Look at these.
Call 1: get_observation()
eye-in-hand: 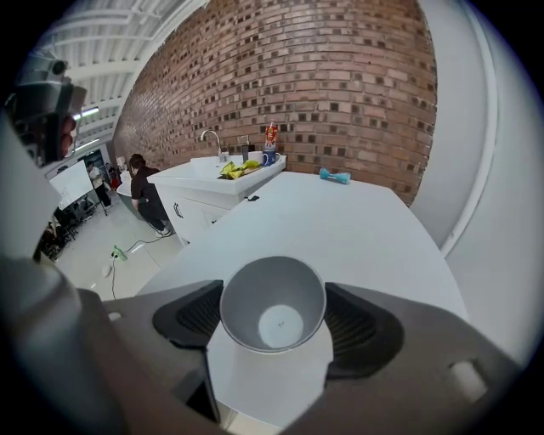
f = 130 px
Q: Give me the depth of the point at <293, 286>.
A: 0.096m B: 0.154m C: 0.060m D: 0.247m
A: A
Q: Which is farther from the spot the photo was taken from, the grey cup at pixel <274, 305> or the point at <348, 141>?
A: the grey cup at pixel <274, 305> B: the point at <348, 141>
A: B
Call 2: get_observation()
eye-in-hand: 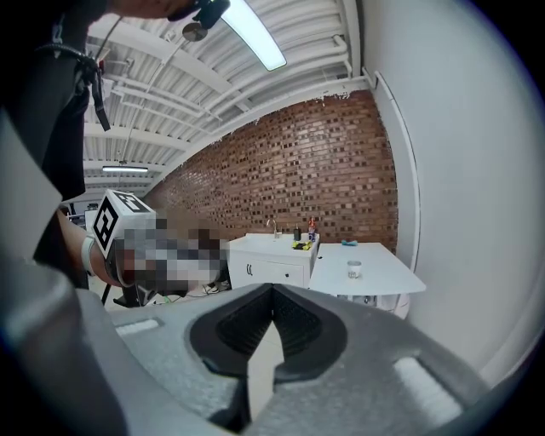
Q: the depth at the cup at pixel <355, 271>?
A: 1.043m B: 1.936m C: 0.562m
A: C
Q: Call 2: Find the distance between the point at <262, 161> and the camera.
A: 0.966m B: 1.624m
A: B
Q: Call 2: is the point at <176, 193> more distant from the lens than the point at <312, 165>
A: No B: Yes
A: B
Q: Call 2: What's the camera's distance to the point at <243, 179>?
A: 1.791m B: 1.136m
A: A
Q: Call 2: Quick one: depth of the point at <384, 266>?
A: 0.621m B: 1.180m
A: A
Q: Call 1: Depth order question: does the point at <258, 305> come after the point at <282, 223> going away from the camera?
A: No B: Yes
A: A
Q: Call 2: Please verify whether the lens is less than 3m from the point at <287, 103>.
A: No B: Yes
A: B
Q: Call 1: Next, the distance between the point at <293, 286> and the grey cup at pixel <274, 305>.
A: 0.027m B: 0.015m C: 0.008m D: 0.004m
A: A
